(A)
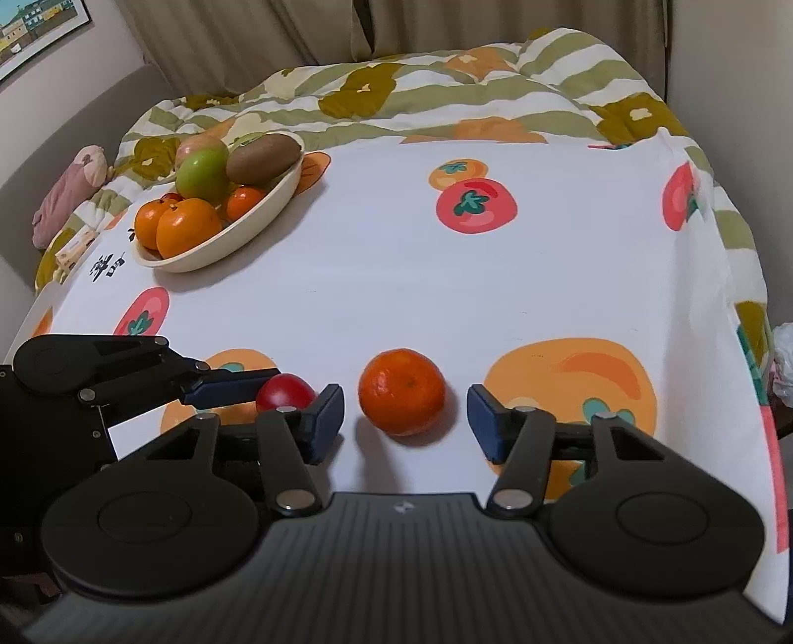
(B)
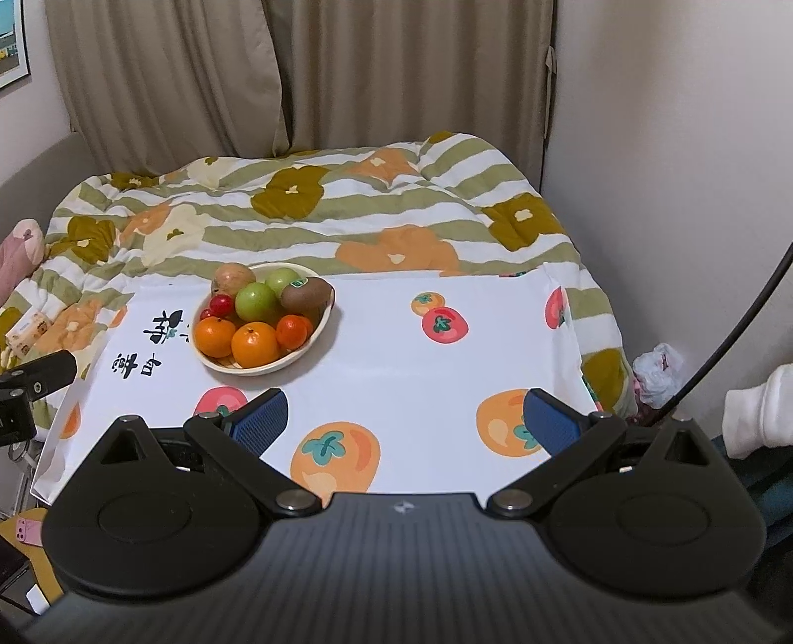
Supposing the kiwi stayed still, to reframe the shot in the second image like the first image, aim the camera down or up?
down

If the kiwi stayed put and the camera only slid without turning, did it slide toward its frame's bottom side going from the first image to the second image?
no

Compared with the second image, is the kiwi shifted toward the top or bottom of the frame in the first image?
top

